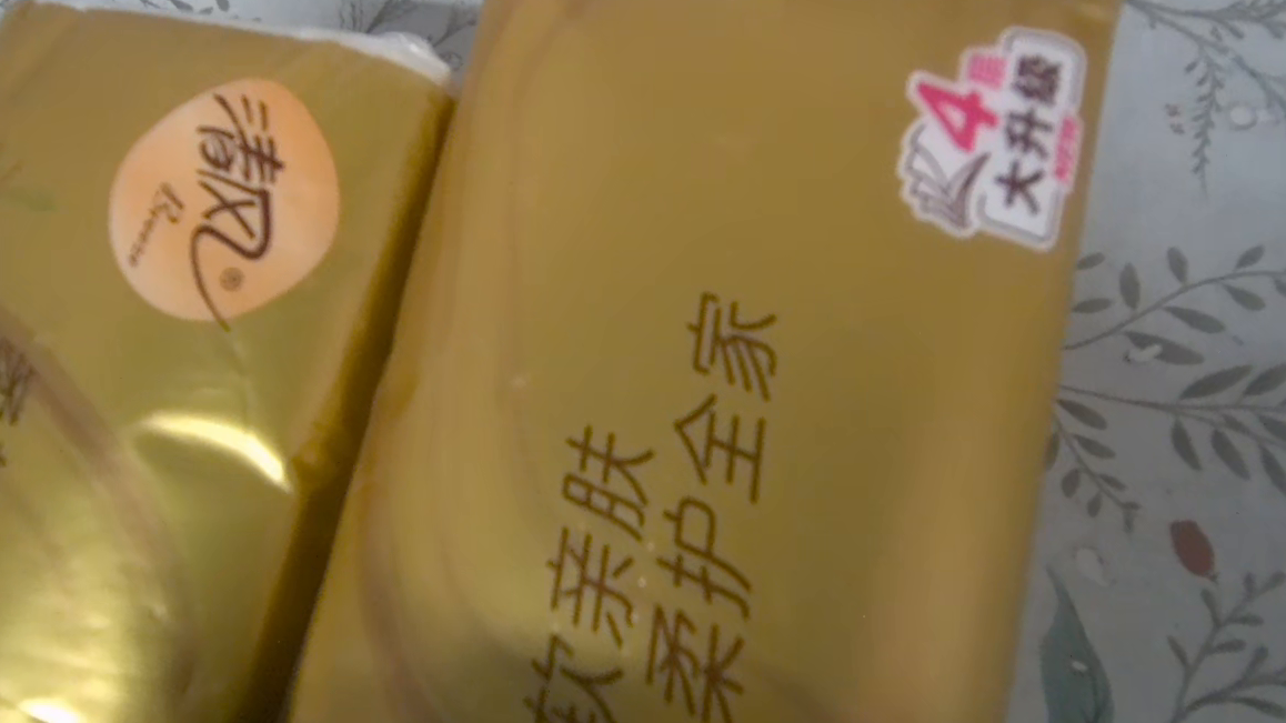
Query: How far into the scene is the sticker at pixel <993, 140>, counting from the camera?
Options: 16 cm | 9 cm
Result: 9 cm
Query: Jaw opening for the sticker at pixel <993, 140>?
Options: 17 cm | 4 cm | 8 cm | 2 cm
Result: 2 cm
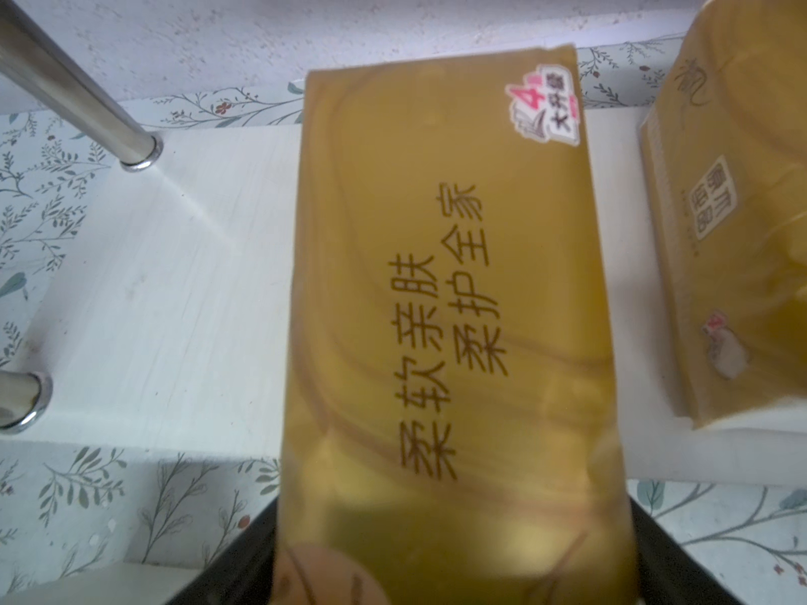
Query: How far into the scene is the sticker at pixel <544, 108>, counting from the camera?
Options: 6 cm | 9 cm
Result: 9 cm
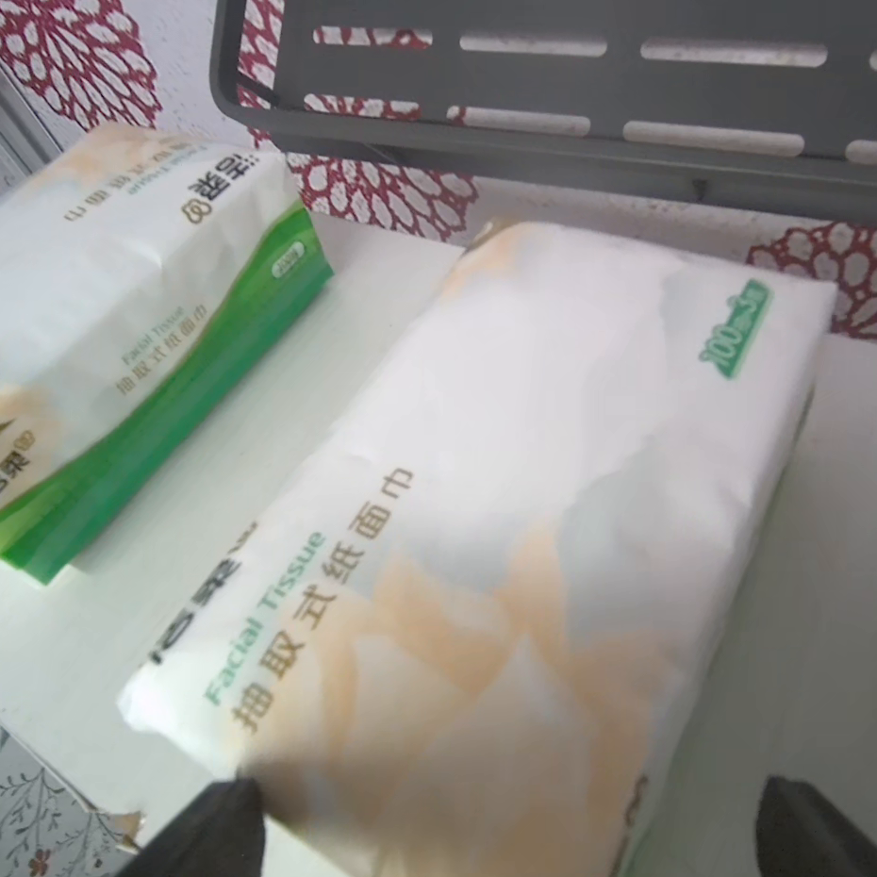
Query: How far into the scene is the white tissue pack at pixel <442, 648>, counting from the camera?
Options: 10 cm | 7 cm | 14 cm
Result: 10 cm
